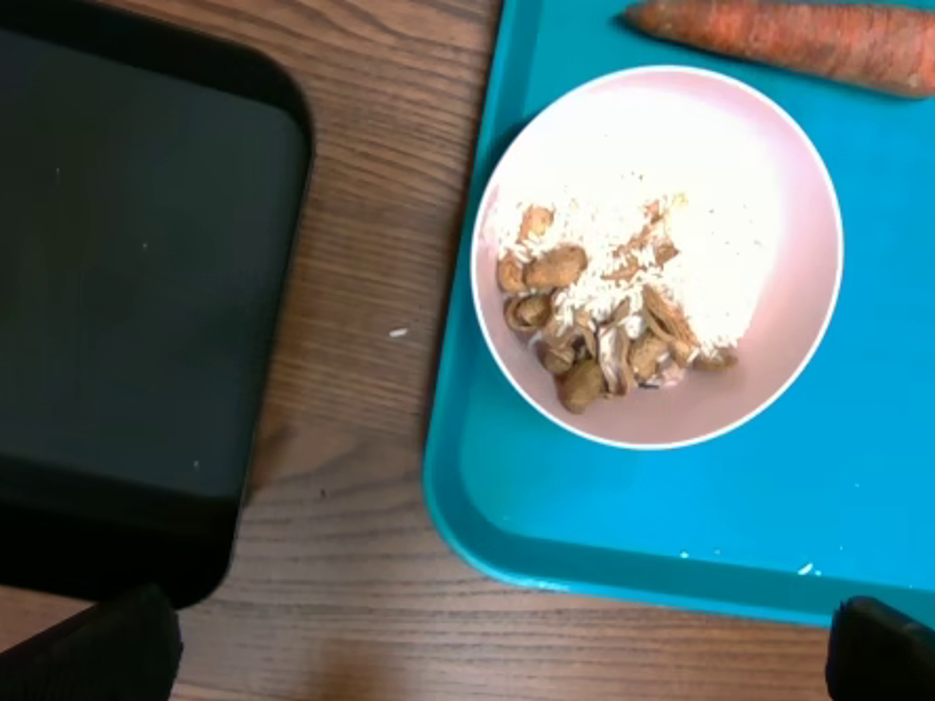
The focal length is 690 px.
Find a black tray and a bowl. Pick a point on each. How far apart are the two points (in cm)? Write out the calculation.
Black tray: at (70, 144), depth ≈ 23.2 cm
Bowl: at (679, 112), depth ≈ 21.8 cm
Offset across the image ≈ 20.4 cm
Depth offset = 23.2 − 21.8 = 1.4 cm
Total distance = √(offset across the image² + depth offset²) = √(20.4² + 1.4²) = 20.4 cm
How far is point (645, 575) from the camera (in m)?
0.280
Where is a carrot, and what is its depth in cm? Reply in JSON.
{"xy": [904, 51], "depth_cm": 22.9}
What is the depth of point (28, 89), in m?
0.227
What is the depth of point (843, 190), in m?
0.261
